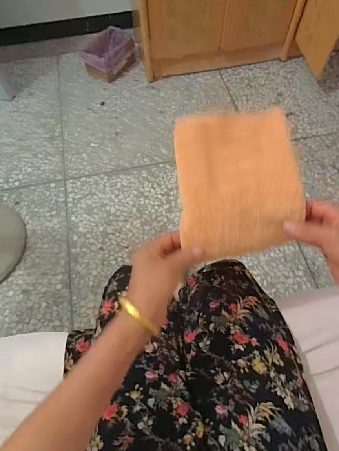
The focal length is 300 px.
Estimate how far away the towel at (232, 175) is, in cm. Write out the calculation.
Edge pixels: (237, 112), (237, 257)
Physical size ≈ 17.4 cm
Size in pixels = 257 − 112 = 145 px
Distance from the camera = focal length × physical size ÷ size in pixels = 300 × 17.4 ÷ 145 = 36.0 cm
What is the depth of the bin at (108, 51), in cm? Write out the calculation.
Edge pixels: (88, 73), (131, 35)
Physical size ≈ 30.5 cm
Size in pixels = √((131 − 88)² + (73 − 35)²) = 57 px
Distance from the camera = focal length × physical size ÷ size in pixels = 300 × 30.5 ÷ 57 = 160.5 cm
